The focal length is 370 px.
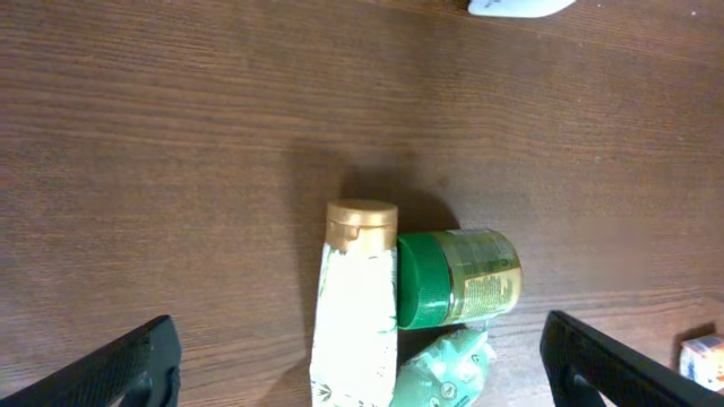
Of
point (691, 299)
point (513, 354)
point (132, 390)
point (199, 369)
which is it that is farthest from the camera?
point (691, 299)

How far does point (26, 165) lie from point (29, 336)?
0.338 feet

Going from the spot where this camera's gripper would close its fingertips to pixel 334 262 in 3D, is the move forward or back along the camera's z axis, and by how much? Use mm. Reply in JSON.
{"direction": "forward", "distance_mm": 140}

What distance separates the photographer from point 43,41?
8.05 inches

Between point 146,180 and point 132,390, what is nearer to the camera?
point 132,390

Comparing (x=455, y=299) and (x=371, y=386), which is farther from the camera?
(x=371, y=386)

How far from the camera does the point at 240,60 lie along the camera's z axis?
24.0 cm

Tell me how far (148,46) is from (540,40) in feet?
0.996

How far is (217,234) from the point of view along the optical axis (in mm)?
249

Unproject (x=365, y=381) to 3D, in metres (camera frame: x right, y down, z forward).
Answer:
(0.002, 0.125, 0.258)

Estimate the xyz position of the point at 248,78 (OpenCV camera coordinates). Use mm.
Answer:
(-76, -84, 243)

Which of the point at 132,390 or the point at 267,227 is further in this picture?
the point at 267,227

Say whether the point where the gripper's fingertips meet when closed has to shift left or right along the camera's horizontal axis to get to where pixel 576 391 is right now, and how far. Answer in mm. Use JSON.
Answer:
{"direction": "right", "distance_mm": 49}

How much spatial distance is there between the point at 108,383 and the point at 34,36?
22.8 cm

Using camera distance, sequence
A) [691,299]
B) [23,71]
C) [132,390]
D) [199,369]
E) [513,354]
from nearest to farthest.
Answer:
[132,390], [23,71], [199,369], [513,354], [691,299]

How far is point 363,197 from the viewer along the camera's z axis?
281mm

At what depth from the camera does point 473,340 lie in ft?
0.937

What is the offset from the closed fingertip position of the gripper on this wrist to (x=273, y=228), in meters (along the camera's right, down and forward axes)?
(-0.063, -0.016, 0.165)

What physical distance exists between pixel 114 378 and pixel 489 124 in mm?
303

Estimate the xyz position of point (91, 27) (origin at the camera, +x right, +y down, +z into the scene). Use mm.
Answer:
(-158, -103, 211)

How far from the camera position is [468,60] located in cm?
29.6

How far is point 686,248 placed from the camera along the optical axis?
16.61 inches

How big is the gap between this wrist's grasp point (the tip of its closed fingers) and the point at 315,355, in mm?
192

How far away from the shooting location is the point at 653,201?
392 mm

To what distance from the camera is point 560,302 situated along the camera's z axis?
36.5cm

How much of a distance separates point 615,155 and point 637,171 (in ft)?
0.124

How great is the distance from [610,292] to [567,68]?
0.780ft
